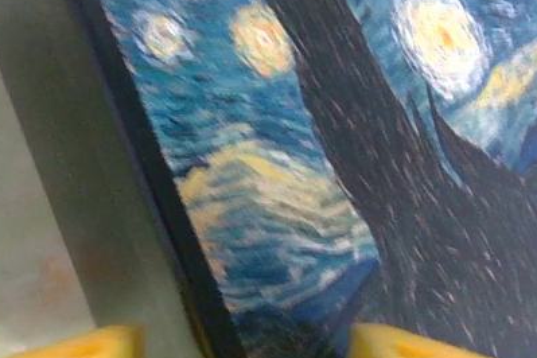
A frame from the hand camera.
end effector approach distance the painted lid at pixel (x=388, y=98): 3.8 centimeters
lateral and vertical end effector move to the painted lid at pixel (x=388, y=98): Right by 3.1 centimeters; up by 2.6 centimeters
